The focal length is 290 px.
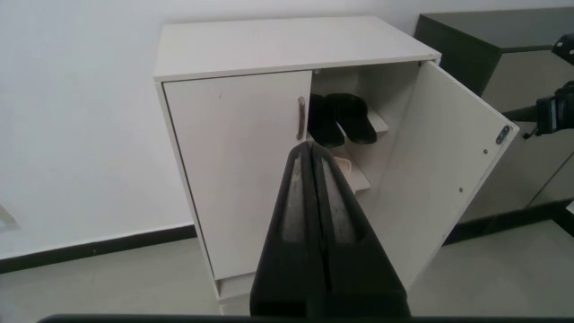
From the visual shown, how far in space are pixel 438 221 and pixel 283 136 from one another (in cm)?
41.0

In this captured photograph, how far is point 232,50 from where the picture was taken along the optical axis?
1.824ft

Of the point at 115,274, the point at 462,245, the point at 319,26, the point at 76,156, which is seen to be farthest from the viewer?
the point at 462,245

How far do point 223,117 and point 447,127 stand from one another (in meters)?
0.444

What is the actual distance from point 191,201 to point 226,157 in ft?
0.441

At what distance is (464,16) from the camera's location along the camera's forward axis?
0.826 meters

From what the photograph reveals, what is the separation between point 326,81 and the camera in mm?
916

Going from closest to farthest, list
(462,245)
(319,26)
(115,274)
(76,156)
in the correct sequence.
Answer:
(319,26) → (76,156) → (115,274) → (462,245)

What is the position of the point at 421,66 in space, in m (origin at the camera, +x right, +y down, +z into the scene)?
(0.289, -0.210, 0.627)

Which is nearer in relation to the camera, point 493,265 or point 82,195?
point 82,195

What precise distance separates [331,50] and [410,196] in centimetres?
42.6

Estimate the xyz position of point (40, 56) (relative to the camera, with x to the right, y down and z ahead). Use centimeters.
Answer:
(-56.1, -24.9, 67.5)

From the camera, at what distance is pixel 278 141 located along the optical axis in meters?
0.619

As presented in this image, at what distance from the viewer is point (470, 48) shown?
2.285ft

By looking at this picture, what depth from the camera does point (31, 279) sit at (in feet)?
3.454

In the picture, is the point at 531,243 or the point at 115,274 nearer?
the point at 115,274

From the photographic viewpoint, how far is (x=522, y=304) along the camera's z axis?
1.168m

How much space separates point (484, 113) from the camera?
0.506 m

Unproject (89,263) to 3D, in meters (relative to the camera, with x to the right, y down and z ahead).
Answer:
(-0.737, 0.366, 1.103)

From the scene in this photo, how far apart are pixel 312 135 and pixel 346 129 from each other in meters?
0.101

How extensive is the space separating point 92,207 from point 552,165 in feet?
5.264

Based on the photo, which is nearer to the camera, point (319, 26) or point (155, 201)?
point (319, 26)

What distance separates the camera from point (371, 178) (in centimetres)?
93.5
